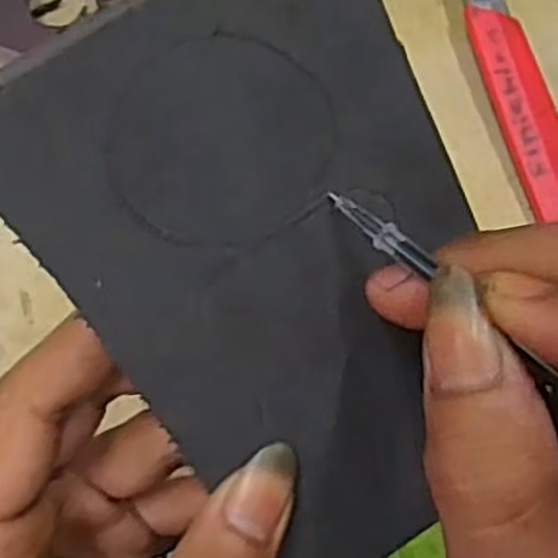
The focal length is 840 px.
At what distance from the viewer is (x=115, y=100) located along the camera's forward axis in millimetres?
147

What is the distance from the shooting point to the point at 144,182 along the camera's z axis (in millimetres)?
154

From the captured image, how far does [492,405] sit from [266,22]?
78mm

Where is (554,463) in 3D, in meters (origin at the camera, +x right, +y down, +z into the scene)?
(0.046, 0.031, 0.142)

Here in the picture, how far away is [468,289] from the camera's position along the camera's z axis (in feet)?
0.49

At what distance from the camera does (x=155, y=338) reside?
169 mm

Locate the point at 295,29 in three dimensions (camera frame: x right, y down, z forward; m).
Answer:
(0.003, -0.045, 0.152)

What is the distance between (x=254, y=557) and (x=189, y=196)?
0.265ft

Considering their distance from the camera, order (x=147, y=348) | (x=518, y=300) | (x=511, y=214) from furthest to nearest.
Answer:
(x=511, y=214) > (x=147, y=348) > (x=518, y=300)

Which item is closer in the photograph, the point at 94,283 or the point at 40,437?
the point at 94,283

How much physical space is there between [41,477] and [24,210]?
68mm

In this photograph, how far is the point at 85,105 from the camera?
0.15m

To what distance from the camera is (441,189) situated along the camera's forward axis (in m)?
0.18

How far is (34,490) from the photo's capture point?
185 millimetres

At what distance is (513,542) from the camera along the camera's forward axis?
140 millimetres

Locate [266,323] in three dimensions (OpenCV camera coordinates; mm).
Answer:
(-3, 9, 175)

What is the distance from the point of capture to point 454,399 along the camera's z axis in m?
0.15

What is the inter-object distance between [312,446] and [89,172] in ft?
0.27

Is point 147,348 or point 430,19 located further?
point 430,19

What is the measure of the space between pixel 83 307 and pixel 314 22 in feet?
0.23

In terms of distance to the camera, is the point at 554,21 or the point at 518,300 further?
the point at 554,21

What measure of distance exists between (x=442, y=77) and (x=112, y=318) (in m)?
0.34

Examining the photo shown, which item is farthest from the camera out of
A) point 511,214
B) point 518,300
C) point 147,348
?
point 511,214
